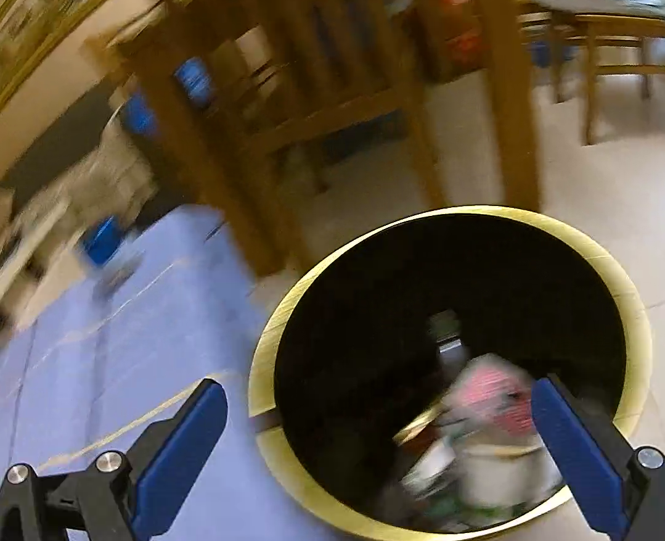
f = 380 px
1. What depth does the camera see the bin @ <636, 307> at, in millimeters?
166mm.
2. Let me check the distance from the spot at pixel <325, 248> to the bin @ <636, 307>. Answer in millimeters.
929mm.
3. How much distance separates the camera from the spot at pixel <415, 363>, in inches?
14.5in.
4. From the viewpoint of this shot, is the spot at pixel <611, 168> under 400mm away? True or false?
False.
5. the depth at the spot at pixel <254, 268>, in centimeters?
106.6cm.
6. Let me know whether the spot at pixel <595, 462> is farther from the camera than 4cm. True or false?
True.
